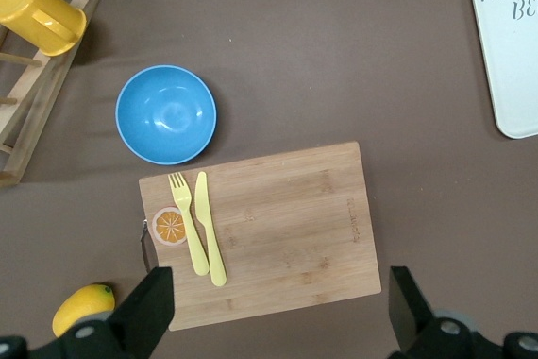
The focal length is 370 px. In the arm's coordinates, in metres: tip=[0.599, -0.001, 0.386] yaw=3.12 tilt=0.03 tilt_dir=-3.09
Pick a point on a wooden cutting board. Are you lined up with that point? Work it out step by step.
Wooden cutting board: at (290, 212)
Where the gripper would land: (290, 156)
Error right in the picture ~ -0.002 m
Error up in the picture ~ -0.082 m
Picture right, in the arm's axes = (cos(yaw), sin(yaw)) = (cos(3.12), sin(3.12)) = (-1.000, 0.022)
Picture up, in the arm's axes = (-sin(yaw), cos(yaw)) = (-0.022, -1.000)
Move = error right * picture right + error up * picture up = -0.002 * (-1.000, 0.022) + (-0.082) * (-0.022, -1.000) = (0.004, 0.082) m
Target = tip + move = (0.599, -0.001) + (0.004, 0.082) = (0.603, 0.081) m
Length of the move = sqrt(0.004**2 + 0.082**2) = 0.082 m
Lined up (within 0.02 m)? 0.082 >= 0.02, so no
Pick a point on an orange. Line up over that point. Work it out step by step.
Orange: at (166, 226)
Where the gripper would land: (290, 156)
Error right in the picture ~ -0.184 m
Error up in the picture ~ -0.098 m
Picture right, in the arm's axes = (cos(yaw), sin(yaw)) = (cos(3.12), sin(3.12)) = (-1.000, 0.022)
Picture up, in the arm's axes = (-sin(yaw), cos(yaw)) = (-0.022, -1.000)
Move = error right * picture right + error up * picture up = -0.184 * (-1.000, 0.022) + (-0.098) * (-0.022, -1.000) = (0.186, 0.094) m
Target = tip + move = (0.599, -0.001) + (0.186, 0.094) = (0.785, 0.093) m
Length of the move = sqrt(0.186**2 + 0.094**2) = 0.208 m
Lined up to begin with (within 0.02 m)? 0.208 >= 0.02, so no
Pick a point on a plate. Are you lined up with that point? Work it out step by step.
Plate: at (164, 106)
Where the gripper would land: (290, 156)
Error right in the picture ~ -0.181 m
Error up in the picture ~ 0.078 m
Picture right, in the arm's axes = (cos(yaw), sin(yaw)) = (cos(3.12), sin(3.12)) = (-1.000, 0.022)
Picture up, in the arm's axes = (-sin(yaw), cos(yaw)) = (-0.022, -1.000)
Move = error right * picture right + error up * picture up = -0.181 * (-1.000, 0.022) + 0.078 * (-0.022, -1.000) = (0.179, -0.082) m
Target = tip + move = (0.599, -0.001) + (0.179, -0.082) = (0.778, -0.083) m
Length of the move = sqrt(0.179**2 + (-0.082)**2) = 0.197 m
Lined up (within 0.02 m)? 0.197 >= 0.02, so no
